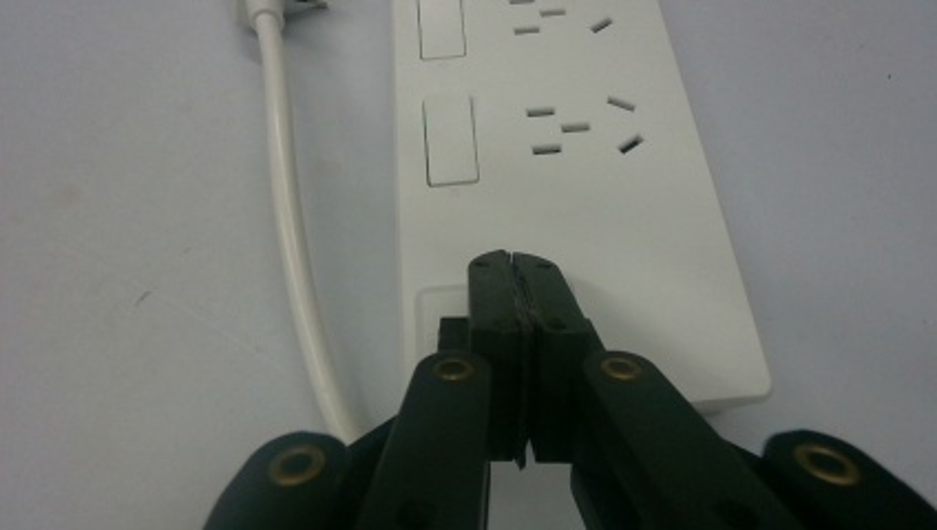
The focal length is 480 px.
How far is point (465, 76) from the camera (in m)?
0.14
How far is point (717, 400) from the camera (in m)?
0.11
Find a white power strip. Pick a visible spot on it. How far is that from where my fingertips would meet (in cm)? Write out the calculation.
Where the fingertips would meet: pixel (505, 292), depth ~ 11.2 cm
White power strip: pixel (551, 160), depth ~ 13.2 cm
Ahead = object depth - fingertip depth = 13.2 - 11.2 = 2.0 cm
Right of the fingertips ~ 1.4 cm
Down from the fingertips ~ -3.5 cm
Straight-line distance = sqrt(ahead**2 + right**2 + down**2) = sqrt(2.0**2 + 1.4**2 + (-3.5)**2) = 4.3 cm
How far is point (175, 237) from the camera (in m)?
0.15
